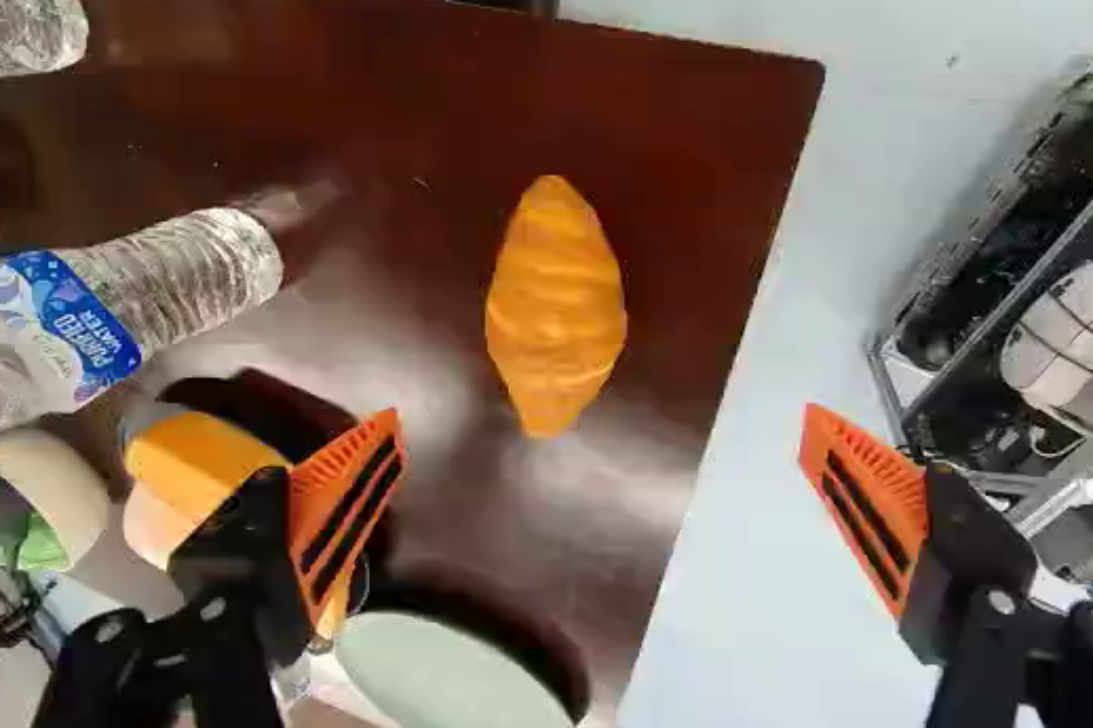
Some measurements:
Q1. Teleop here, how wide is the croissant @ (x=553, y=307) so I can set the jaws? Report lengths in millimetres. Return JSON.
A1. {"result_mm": 66}

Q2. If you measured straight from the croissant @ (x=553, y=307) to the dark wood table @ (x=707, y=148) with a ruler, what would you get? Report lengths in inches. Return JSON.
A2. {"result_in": 3.8}

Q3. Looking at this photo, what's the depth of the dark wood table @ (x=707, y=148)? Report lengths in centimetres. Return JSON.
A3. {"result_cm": 22.0}

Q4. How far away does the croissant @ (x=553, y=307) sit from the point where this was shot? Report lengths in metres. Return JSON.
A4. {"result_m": 0.228}

